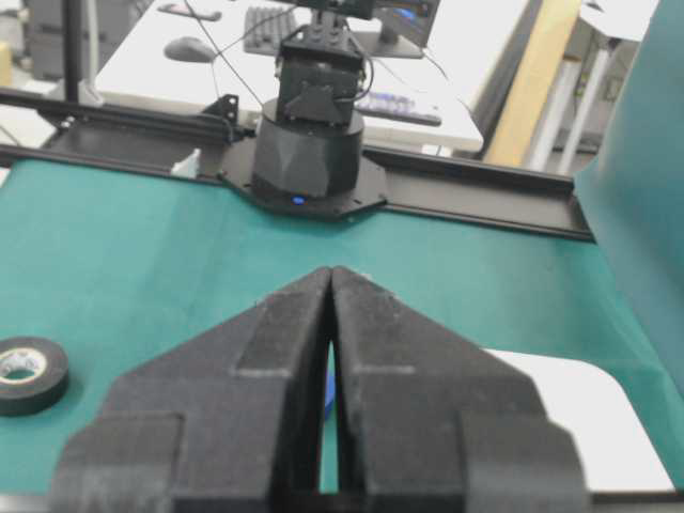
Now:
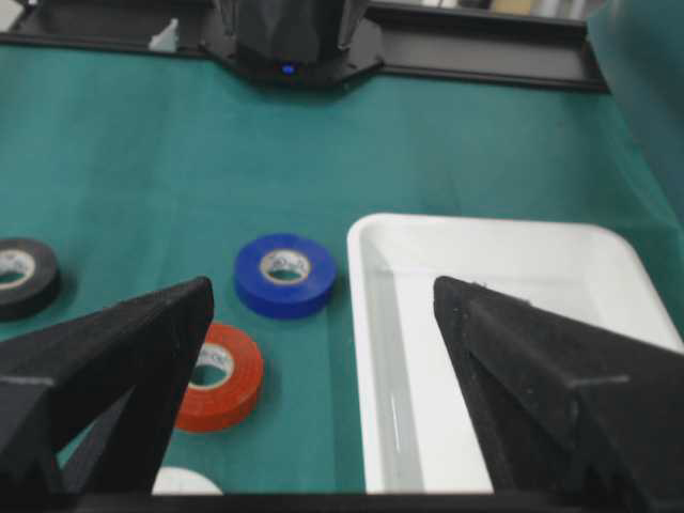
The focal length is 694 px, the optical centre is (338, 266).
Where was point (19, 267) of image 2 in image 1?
[30, 365]
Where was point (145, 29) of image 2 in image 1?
[169, 156]
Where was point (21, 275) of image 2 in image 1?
[31, 373]
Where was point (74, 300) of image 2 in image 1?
[80, 402]
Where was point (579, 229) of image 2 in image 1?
[569, 364]
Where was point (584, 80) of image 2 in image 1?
[571, 230]
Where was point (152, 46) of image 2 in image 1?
[173, 171]
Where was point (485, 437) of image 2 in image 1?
on the gripper
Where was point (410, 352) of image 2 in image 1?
hidden
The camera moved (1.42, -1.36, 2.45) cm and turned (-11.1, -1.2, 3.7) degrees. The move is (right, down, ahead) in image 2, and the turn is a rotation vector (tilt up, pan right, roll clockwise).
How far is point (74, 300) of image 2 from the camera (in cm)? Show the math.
Same point in image 1: (80, 402)
Lens distortion: small
Without the rotation = (80, 402) rotated by (11.1, 1.2, -3.7) degrees = (106, 281)
Shift in x = 106 - 74 = 32 px
Pixels from centre = 106 - 338 = -232 px
Depth = (focal length * move right - pixels from centre * move ahead) / shift = (694 * 1.42 - (-232) * 2.45) / 32 = (985.48 - (-568.4)) / 32 = 1553.88 / 32 = 48.6 cm
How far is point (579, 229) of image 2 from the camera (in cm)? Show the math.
Same point in image 1: (569, 364)
Lens distortion: small
Without the rotation = (569, 364) rotated by (11.1, 1.2, -3.7) degrees = (585, 214)
Shift in y = 214 - 229 = -15 px
Pixels from centre = 214 - 266 = -52 px
Depth = (focal length * move down - pixels from centre * move ahead) / shift = (694 * (-1.36) - (-52) * 2.45) / (-15) = (-943.84 - (-127.4)) / (-15) = -816.44 / (-15) = 54.4 cm
